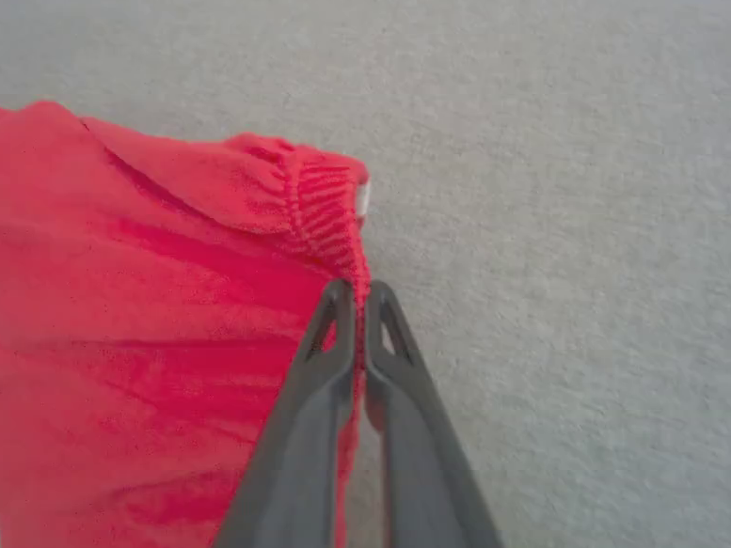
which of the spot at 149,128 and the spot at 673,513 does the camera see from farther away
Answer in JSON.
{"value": "spot at 149,128"}

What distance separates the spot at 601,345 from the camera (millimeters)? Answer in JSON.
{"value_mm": 172}

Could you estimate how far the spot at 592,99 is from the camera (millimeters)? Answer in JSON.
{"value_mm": 221}

